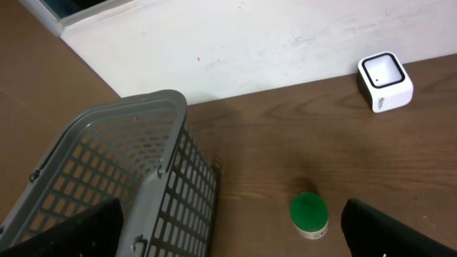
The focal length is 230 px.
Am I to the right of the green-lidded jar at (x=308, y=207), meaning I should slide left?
no

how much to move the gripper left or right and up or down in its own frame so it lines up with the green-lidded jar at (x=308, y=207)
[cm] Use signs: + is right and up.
(14.2, -23.8)

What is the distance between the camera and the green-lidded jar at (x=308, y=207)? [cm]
41.6

